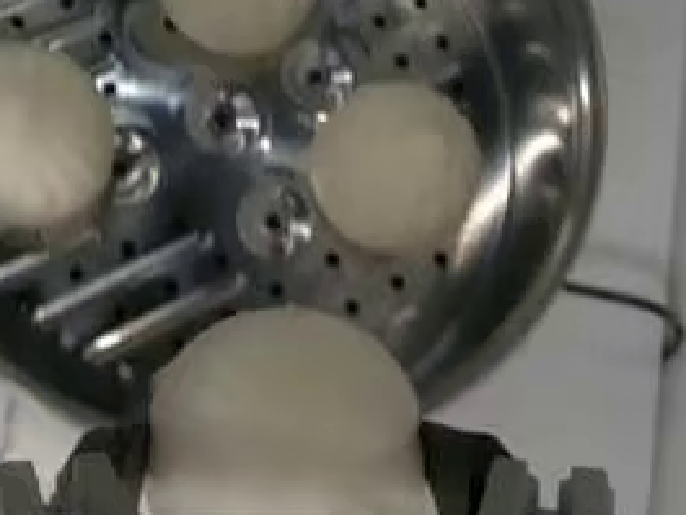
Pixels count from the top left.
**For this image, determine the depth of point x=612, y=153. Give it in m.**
Approx. 0.616 m.

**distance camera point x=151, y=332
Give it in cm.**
Approx. 36.0 cm.

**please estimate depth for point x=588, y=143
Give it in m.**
Approx. 0.345 m.

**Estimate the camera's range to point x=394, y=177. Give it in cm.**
Approx. 36.0 cm.

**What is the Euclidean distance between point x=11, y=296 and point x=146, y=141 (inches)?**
Approx. 3.6 in.

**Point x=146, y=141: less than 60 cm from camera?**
Yes.

